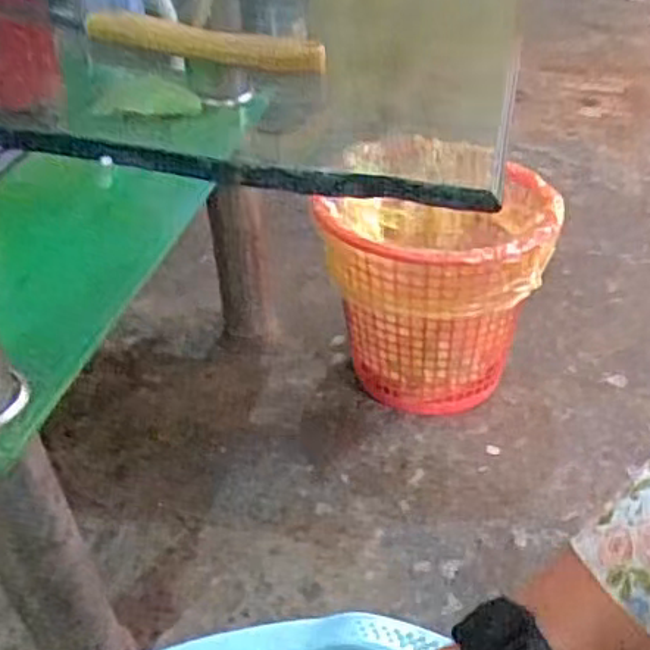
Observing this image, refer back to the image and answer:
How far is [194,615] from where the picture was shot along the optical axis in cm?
70.4

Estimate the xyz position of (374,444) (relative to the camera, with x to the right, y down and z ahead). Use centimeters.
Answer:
(5.4, 13.1, 87.9)

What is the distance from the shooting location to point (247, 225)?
1013 mm

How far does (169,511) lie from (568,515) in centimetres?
38.8

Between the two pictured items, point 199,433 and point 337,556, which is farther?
point 199,433

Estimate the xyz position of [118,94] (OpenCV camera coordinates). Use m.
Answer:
(-0.179, -0.200, 0.816)

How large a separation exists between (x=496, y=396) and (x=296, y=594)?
13.95 inches

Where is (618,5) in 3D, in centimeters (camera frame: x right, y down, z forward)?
(92.3, -98.7, 261.2)

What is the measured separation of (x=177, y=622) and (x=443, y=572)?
235mm

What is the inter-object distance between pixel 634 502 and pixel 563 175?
126.7 cm

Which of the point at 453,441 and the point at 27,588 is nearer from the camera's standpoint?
the point at 27,588

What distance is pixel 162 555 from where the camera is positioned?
761 millimetres

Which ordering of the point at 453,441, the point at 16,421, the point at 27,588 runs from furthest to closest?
the point at 453,441 > the point at 27,588 > the point at 16,421

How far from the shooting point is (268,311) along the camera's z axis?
3.457ft

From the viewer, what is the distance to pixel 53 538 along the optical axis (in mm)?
560

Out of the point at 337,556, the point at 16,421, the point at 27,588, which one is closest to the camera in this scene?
the point at 16,421

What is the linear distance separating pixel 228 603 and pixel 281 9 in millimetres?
2405

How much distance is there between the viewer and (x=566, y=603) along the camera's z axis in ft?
2.250

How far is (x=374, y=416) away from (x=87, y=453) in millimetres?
302

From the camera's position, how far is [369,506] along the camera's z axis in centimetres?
80.2

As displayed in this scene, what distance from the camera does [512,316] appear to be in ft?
2.845

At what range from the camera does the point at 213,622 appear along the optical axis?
70.0cm
